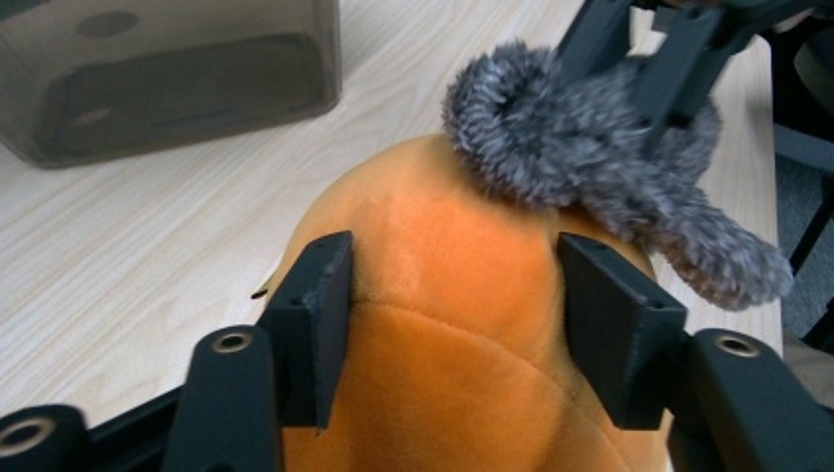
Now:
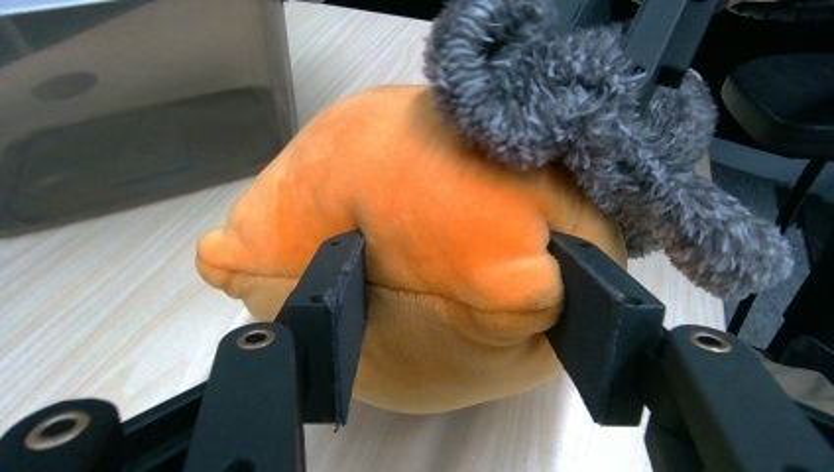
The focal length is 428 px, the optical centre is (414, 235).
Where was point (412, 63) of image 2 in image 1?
[458, 19]
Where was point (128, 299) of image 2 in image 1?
[171, 236]
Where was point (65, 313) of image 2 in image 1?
[111, 245]
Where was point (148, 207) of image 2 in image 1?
[189, 148]
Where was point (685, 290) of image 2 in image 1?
hidden
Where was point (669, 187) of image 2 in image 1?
moved
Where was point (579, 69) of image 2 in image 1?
moved
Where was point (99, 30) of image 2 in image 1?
out of view
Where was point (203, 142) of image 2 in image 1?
[247, 84]
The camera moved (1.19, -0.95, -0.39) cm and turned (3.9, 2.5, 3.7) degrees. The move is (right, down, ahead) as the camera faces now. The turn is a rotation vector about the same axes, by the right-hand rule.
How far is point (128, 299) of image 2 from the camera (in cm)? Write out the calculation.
In image 1: (171, 236)
Lens distortion: small
Without the rotation = (171, 236) rotated by (-3.9, -2.5, -3.7) degrees = (146, 282)
Parallax in x = 146 - 128 = 18 px
Pixels from centre = 146 - 414 = -268 px
Depth = (focal length × move right - pixels from centre × move ahead) / parallax = (428 × 1.19 - (-268) × (-0.39)) / 18 = (509.32 - 104.52) / 18 = 404.8 / 18 = 22.5 cm
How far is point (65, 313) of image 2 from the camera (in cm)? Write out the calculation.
In image 1: (111, 245)
Lens distortion: small
Without the rotation = (111, 245) rotated by (-3.9, -2.5, -3.7) degrees = (83, 296)
Parallax in x = 83 - 65 = 18 px
Pixels from centre = 83 - 414 = -331 px
Depth = (focal length × move right - pixels from centre × move ahead) / parallax = (428 × 1.19 - (-331) × (-0.39)) / 18 = (509.32 - 129.09) / 18 = 380.23 / 18 = 21.1 cm
